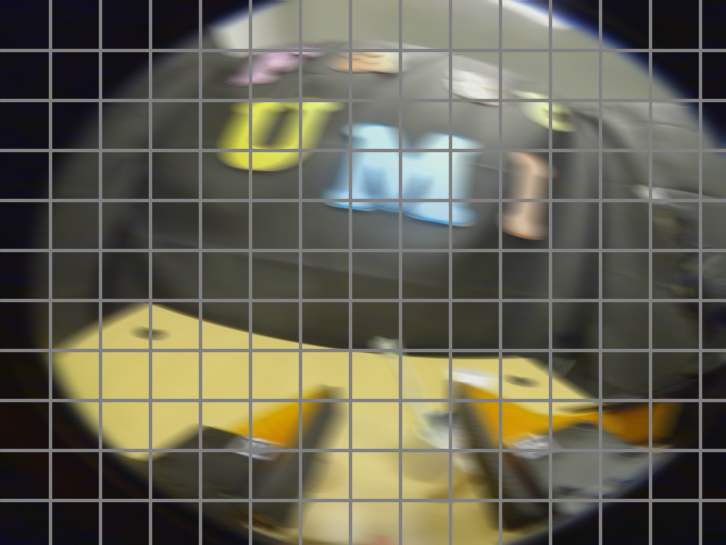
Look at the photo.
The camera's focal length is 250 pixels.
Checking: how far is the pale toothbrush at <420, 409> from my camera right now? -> roughly 22.6 centimeters
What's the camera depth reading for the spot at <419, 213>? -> roughly 67.0 centimeters
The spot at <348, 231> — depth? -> roughly 68.1 centimeters
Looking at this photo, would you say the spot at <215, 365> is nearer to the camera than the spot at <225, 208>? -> yes
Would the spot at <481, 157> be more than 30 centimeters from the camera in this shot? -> yes
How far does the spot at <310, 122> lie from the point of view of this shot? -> roughly 63.9 centimeters
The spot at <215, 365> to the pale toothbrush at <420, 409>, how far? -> roughly 40.6 centimeters
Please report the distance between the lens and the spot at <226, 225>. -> roughly 65.9 centimeters
